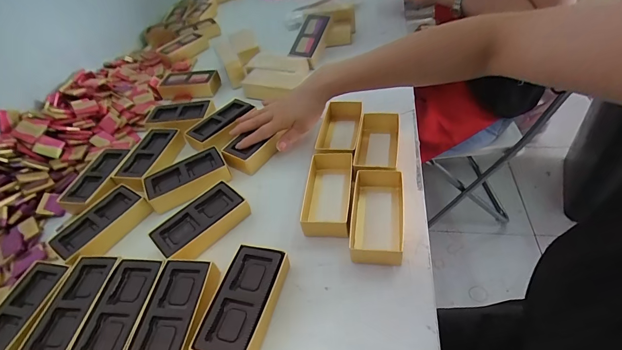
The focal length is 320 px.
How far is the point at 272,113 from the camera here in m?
0.487

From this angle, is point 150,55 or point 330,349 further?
point 150,55

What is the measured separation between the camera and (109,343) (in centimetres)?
31.5

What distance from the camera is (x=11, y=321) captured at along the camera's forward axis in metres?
0.347

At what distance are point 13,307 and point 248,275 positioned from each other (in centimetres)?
26.4

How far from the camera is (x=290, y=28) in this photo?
825mm

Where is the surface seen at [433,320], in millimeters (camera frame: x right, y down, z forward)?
(117, 140, 309)

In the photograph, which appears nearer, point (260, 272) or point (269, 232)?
point (260, 272)

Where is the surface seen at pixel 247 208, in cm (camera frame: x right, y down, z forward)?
(-8.3, 4.3, 42.0)

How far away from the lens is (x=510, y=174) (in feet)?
4.322

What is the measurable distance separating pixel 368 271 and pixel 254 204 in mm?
197

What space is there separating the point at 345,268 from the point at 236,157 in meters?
0.227

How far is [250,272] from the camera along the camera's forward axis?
34.8 cm

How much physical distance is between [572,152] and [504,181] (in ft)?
0.815

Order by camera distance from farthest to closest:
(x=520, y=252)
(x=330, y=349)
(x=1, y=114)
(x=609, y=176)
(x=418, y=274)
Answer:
1. (x=520, y=252)
2. (x=609, y=176)
3. (x=1, y=114)
4. (x=418, y=274)
5. (x=330, y=349)

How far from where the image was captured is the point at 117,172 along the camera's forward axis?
0.483 meters

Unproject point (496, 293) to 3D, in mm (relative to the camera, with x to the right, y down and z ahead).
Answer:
(581, 373, 1010)

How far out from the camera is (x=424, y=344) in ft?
0.976

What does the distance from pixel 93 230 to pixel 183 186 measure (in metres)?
0.124

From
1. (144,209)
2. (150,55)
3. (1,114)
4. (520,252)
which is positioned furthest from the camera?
(520,252)

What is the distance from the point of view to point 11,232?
0.443 m

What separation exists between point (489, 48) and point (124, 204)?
50.1 centimetres

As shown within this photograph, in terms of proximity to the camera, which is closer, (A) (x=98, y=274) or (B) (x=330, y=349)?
(B) (x=330, y=349)
